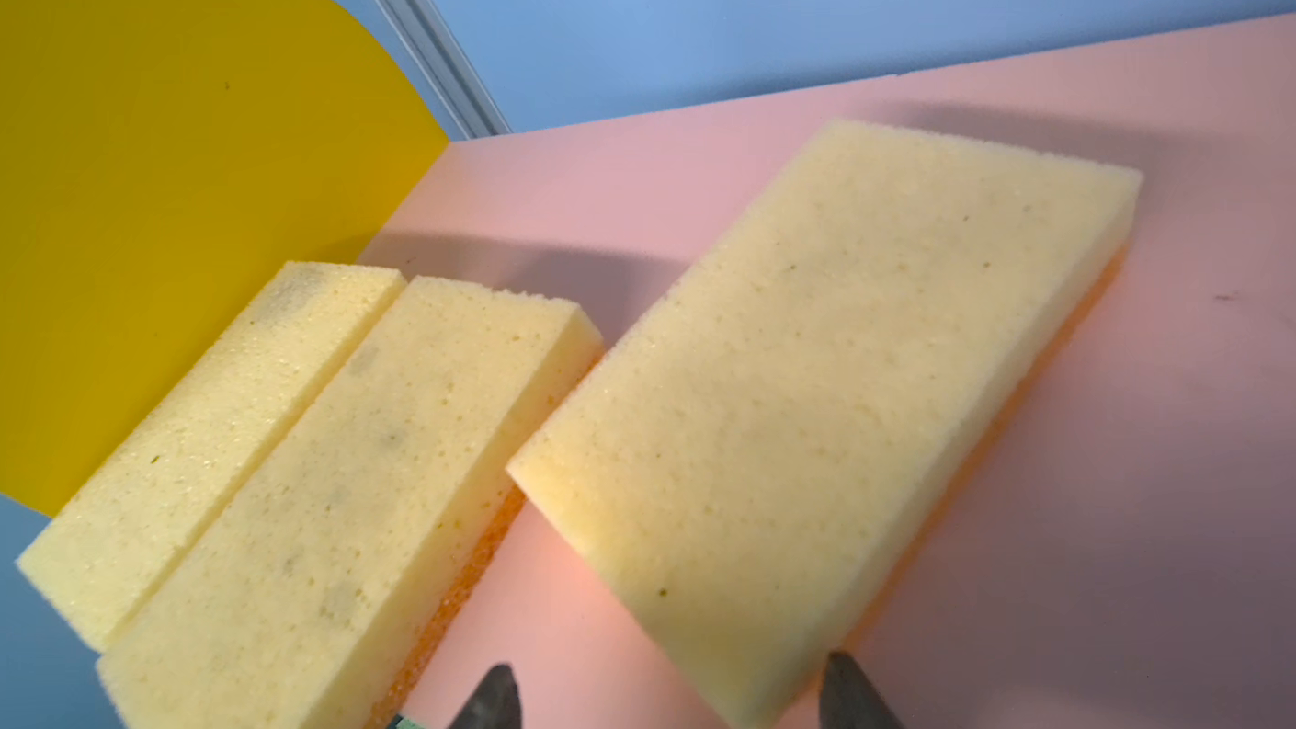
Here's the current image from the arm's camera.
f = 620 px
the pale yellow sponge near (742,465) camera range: 11.2 centimetres
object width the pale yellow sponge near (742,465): 6.8 centimetres
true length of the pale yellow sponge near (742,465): 11.4 centimetres
